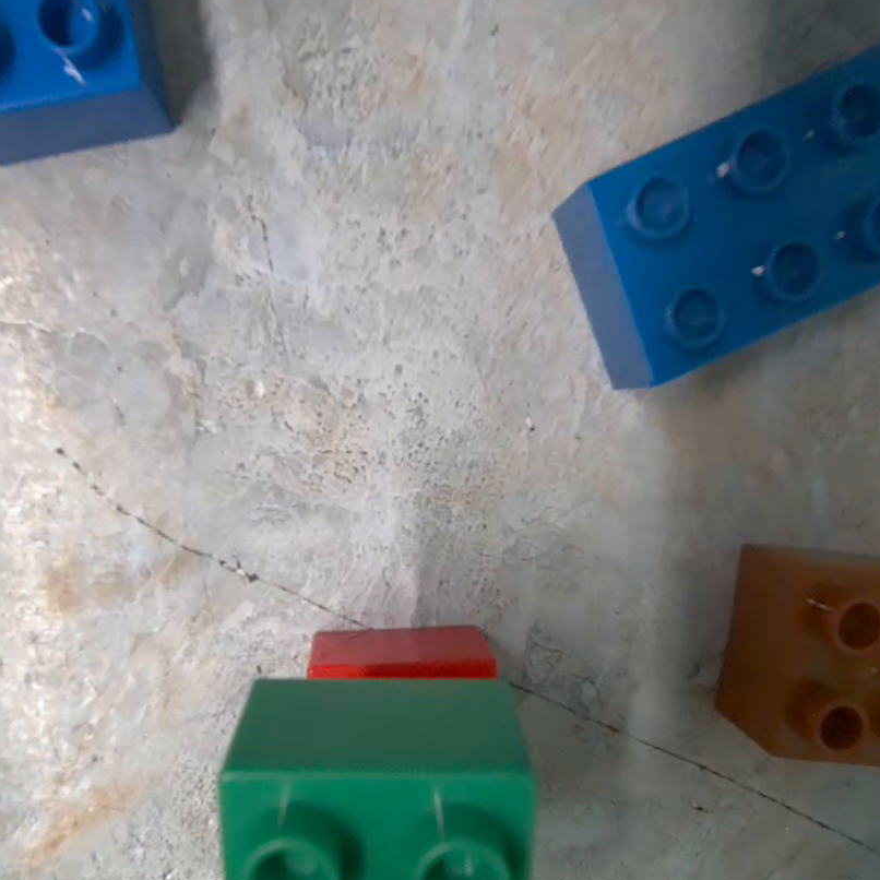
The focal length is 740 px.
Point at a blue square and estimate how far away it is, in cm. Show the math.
Pixel: (752, 224)
Endpoints: (753, 107), (846, 299)
Size in the image = √((846 − 753)² + (299 − 107)²) = 213 px
Actual size ≈ 3.2 cm
Distance from the camera = focal length × actual size ÷ size in the image = 740 × 3.2 ÷ 213 = 11.1 cm
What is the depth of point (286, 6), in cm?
12.4
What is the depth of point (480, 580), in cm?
14.0
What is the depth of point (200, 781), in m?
0.143
